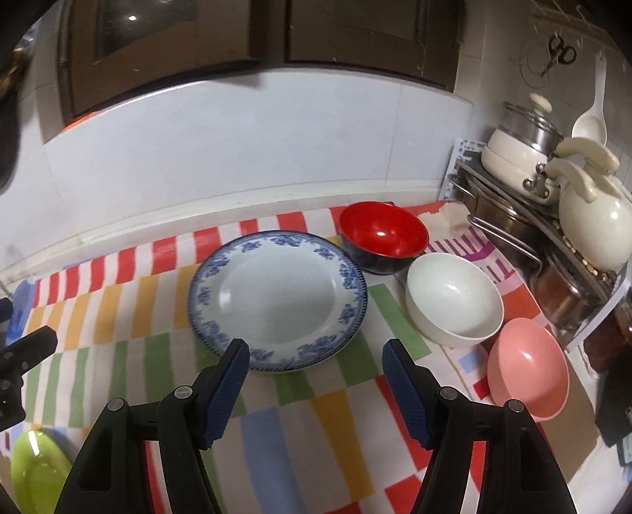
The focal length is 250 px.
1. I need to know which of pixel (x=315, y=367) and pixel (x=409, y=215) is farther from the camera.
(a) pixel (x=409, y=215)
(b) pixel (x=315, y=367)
a
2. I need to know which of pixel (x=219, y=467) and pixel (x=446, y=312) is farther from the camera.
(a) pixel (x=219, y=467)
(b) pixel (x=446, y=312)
b
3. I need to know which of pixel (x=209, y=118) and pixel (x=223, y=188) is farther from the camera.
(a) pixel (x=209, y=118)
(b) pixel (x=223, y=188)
b
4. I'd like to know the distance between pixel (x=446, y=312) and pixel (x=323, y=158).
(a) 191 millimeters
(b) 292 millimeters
b
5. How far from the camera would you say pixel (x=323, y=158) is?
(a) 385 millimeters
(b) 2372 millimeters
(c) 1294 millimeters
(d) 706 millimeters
a
